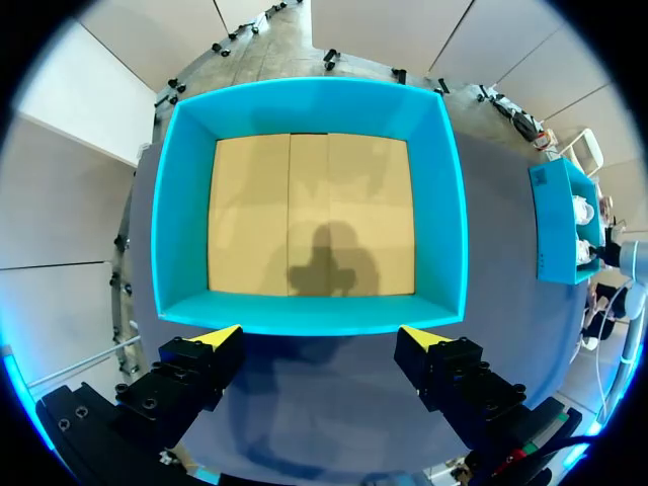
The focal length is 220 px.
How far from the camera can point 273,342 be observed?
341 mm

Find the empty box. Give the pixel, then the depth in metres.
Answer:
[309,315], 0.247 metres

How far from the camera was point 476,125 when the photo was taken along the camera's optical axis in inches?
44.96

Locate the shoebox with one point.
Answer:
(557, 224)

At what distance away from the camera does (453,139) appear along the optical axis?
20.5 centimetres

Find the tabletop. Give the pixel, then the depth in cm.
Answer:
(324, 406), 34.2 cm

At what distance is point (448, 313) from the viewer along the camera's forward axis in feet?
0.717

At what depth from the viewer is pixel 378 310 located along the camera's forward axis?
263 mm

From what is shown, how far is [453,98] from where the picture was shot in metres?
1.141

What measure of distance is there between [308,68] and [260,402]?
1801 millimetres

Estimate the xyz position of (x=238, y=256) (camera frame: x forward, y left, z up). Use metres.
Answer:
(0.337, 0.138, -0.014)

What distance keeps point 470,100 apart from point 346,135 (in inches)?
69.91

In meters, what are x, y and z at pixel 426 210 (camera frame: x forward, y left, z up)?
(0.295, -0.159, 0.058)

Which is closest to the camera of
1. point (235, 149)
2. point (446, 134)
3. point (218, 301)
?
point (446, 134)

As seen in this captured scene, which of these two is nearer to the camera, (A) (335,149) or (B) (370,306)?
(B) (370,306)

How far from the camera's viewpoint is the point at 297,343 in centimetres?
34.1

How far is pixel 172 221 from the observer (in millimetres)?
237

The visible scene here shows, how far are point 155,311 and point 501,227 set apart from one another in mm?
767

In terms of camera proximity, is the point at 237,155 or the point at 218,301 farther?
the point at 237,155

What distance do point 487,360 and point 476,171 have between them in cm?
43.7
